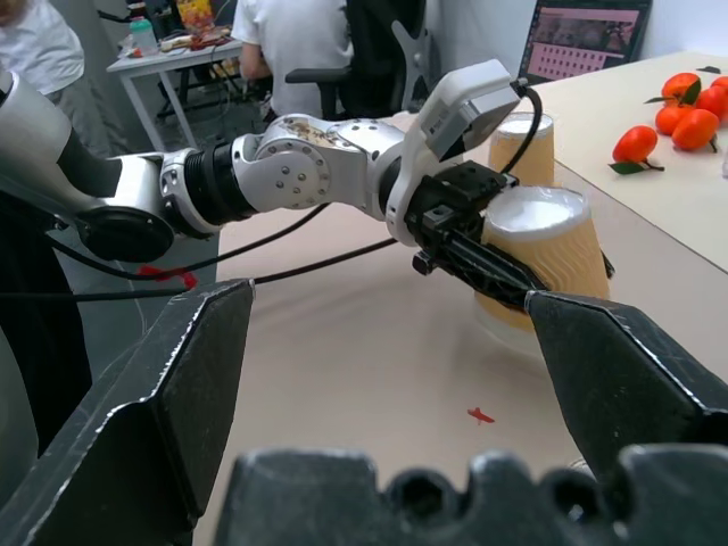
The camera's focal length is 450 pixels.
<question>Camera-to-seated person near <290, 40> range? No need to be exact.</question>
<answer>Approx. 151 centimeters</answer>
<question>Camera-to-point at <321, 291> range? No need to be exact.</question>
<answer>Approx. 38 centimeters</answer>
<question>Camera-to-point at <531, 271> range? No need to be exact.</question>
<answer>Approx. 25 centimeters</answer>
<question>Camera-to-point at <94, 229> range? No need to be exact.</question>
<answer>Approx. 32 centimeters</answer>
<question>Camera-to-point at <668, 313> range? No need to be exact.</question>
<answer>Approx. 31 centimeters</answer>
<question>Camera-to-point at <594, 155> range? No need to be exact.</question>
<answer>Approx. 52 centimeters</answer>
